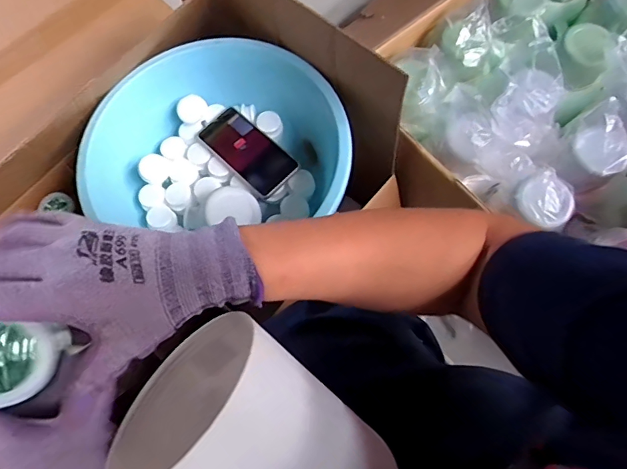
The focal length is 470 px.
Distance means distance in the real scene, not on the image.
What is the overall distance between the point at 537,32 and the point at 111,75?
655 millimetres

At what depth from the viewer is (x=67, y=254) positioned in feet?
0.913

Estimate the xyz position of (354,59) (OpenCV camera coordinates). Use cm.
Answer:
(5.2, -22.0, 58.6)

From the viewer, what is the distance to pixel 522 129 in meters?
0.718

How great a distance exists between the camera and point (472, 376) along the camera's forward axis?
462 millimetres

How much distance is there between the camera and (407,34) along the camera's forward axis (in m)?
0.827

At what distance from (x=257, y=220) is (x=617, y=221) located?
55.2 cm

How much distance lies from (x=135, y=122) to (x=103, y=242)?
1.575 feet

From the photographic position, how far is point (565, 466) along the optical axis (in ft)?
0.921

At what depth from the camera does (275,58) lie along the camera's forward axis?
2.230 feet

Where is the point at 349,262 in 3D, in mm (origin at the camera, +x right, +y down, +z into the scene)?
(26, 20, 329)

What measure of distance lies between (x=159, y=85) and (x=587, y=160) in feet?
2.191

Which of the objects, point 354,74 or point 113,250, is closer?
point 113,250

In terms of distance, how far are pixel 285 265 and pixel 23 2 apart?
872 mm

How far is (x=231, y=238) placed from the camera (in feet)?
1.017

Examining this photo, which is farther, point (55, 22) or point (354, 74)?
point (55, 22)

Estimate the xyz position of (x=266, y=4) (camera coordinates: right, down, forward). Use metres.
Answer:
(-0.063, -0.308, 0.626)

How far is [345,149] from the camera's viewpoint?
0.625 m

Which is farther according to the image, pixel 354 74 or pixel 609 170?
pixel 609 170

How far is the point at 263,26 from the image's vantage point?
2.226 feet

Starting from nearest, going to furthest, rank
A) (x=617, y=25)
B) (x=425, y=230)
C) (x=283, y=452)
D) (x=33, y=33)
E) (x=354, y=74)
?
1. (x=283, y=452)
2. (x=425, y=230)
3. (x=354, y=74)
4. (x=33, y=33)
5. (x=617, y=25)

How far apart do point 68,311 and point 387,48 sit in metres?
0.761

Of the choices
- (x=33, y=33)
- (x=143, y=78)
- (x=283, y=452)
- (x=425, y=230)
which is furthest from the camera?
(x=33, y=33)
